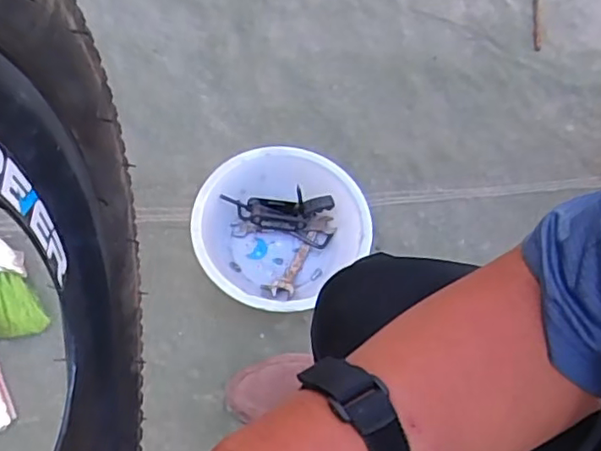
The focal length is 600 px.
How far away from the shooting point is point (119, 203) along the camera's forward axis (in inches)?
11.81

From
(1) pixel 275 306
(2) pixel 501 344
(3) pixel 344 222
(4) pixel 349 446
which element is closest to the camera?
(4) pixel 349 446

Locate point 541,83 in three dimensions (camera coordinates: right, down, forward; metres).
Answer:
(0.415, -0.245, 1.047)

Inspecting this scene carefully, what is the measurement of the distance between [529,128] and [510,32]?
0.612ft

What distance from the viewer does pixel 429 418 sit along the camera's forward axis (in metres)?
0.29

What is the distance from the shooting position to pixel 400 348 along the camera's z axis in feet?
1.03

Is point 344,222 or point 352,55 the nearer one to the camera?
point 344,222

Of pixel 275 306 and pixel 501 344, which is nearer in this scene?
pixel 501 344

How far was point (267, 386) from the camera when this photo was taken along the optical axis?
77.8 centimetres

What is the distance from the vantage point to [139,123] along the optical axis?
37.29 inches

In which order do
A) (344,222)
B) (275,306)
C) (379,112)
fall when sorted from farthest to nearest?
1. (379,112)
2. (344,222)
3. (275,306)

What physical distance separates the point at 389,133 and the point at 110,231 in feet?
2.50

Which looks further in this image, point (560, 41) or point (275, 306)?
point (560, 41)

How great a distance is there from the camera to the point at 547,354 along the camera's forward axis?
0.30 metres

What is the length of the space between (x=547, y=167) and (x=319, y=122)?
1.239ft

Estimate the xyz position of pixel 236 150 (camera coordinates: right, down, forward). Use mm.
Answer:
(-103, -121, 968)

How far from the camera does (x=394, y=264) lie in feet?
1.47

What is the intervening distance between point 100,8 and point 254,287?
1.898 ft

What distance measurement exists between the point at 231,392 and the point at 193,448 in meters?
0.08

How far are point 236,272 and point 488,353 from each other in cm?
60.9

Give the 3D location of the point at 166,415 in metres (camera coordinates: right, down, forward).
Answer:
(-0.175, 0.248, 0.791)

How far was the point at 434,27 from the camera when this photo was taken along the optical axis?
1.06 m

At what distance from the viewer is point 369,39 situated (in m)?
1.06
